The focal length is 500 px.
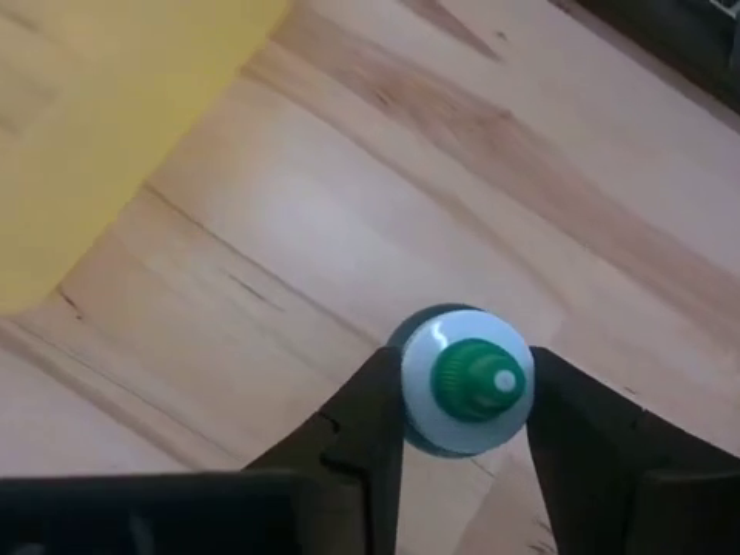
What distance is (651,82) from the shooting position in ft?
0.691

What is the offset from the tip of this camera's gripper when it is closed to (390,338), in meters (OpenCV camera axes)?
(-0.012, 0.004, 0.083)

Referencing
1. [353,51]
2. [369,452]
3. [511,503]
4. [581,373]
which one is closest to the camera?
[369,452]

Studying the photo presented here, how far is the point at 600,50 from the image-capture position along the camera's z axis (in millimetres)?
212

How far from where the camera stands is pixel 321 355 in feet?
0.618

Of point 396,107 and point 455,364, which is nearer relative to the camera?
point 455,364

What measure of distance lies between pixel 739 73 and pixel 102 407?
28.0 centimetres

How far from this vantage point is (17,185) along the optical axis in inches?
7.51

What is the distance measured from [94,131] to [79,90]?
1.8cm

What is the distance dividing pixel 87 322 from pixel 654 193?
0.751 ft

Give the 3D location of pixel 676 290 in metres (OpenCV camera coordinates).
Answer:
(0.129, 0.006, 0.199)

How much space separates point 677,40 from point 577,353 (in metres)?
0.139

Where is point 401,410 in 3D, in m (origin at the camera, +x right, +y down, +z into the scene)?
(0.006, 0.023, 0.087)

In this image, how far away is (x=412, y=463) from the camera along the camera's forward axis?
18.5 centimetres

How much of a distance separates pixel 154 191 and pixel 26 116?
5.4 centimetres

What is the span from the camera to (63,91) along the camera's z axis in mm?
197

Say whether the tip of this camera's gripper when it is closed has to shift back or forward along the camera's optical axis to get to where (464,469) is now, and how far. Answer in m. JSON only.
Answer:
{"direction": "forward", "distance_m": 0.078}

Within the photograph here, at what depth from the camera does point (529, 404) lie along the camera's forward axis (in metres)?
0.090

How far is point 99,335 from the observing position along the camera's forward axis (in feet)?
0.608

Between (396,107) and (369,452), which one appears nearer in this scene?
(369,452)

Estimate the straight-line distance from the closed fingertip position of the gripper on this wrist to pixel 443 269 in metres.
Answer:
0.091

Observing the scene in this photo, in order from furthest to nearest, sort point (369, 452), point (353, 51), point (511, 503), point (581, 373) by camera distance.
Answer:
point (353, 51) > point (511, 503) > point (581, 373) > point (369, 452)

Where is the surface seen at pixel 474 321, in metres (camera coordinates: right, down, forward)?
(0.020, 0.009, 0.096)

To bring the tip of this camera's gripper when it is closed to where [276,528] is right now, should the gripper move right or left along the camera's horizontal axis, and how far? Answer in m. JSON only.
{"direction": "left", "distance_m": 0.027}

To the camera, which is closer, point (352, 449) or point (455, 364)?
point (352, 449)

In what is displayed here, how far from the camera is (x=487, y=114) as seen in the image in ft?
0.672

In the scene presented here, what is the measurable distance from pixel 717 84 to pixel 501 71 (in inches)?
3.72
